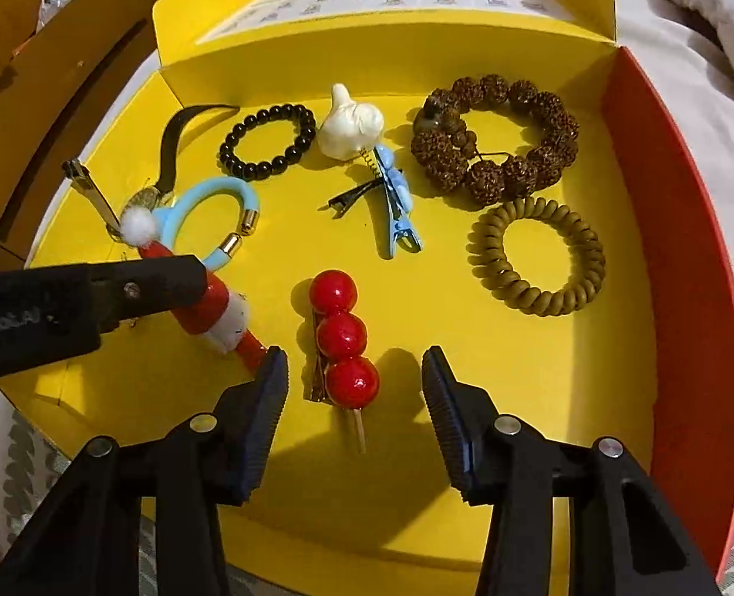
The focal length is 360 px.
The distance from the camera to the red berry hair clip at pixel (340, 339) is 131 mm.
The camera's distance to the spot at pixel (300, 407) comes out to 141 mm.
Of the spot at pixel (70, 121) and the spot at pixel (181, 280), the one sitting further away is the spot at pixel (70, 121).
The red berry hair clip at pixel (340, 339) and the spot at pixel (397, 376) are 27 mm apart.
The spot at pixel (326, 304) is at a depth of 139 mm.
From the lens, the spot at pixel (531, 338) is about 134 mm away.
